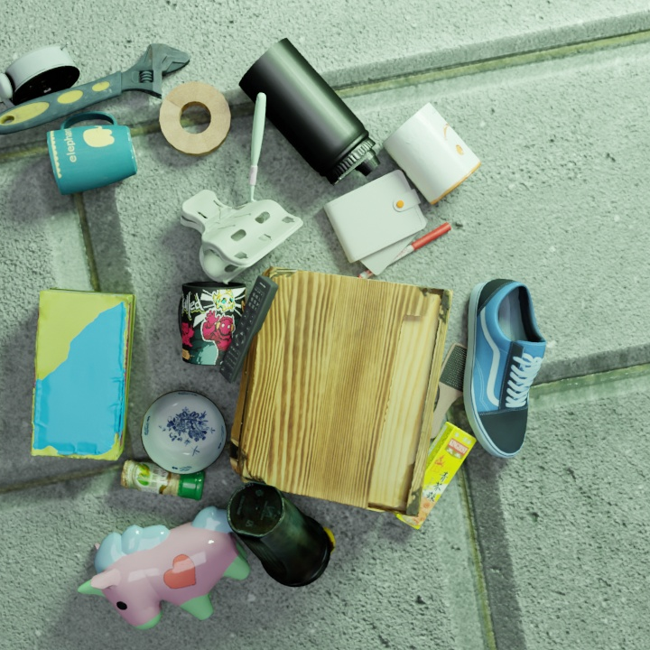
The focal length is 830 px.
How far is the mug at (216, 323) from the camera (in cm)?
107.9
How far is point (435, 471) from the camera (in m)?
1.115
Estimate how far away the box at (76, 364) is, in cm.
109.6
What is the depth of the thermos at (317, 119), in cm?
107.3
